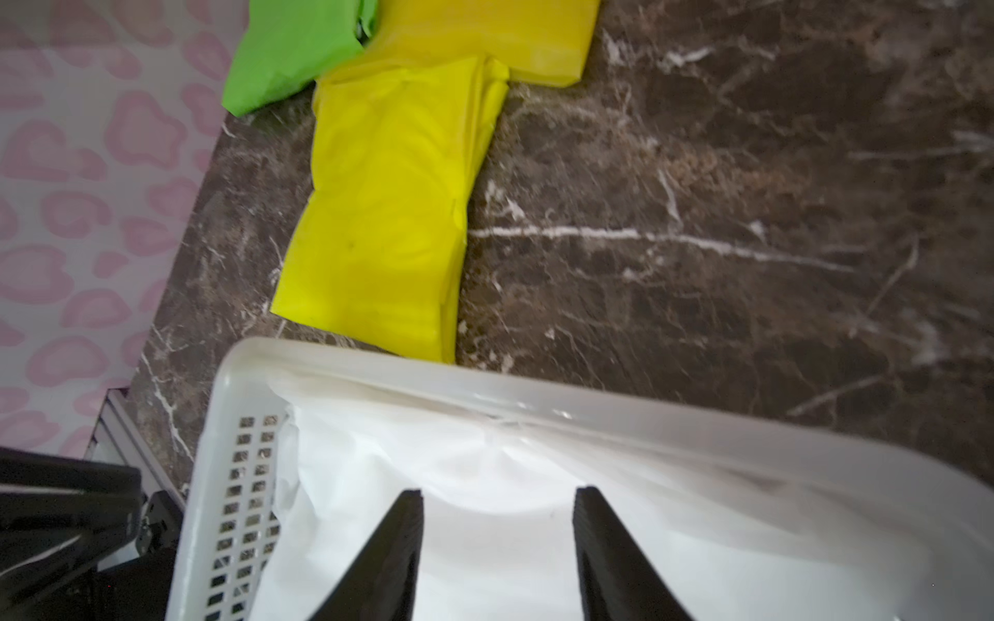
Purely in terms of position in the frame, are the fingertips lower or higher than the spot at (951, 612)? higher
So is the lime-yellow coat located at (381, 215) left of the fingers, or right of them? left
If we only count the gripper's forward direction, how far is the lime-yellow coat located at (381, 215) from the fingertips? 216 mm
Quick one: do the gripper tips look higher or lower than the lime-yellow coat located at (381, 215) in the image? lower
